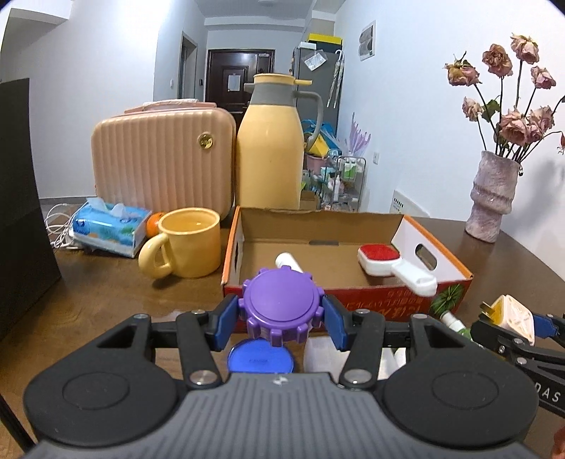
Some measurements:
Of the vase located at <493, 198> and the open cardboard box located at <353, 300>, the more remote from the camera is the vase.
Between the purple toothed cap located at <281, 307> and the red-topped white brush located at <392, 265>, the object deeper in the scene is the red-topped white brush.
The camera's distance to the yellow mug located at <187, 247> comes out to 14 inches.
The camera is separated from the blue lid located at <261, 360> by 10 inches.
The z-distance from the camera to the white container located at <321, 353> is 9 inches.
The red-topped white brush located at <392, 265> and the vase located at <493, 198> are 18 inches apart.
